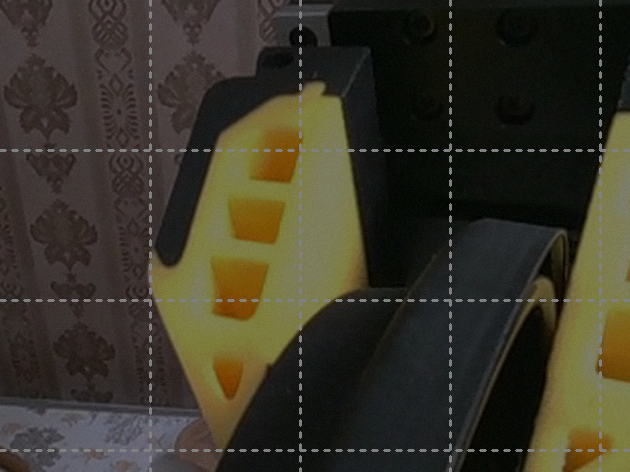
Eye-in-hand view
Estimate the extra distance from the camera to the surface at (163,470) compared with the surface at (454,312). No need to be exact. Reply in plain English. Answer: Roughly 61 centimeters.
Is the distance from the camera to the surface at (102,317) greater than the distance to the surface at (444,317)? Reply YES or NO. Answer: YES
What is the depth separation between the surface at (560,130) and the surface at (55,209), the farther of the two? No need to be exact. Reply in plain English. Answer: by 59 centimeters
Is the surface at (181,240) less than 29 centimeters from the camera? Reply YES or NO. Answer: YES
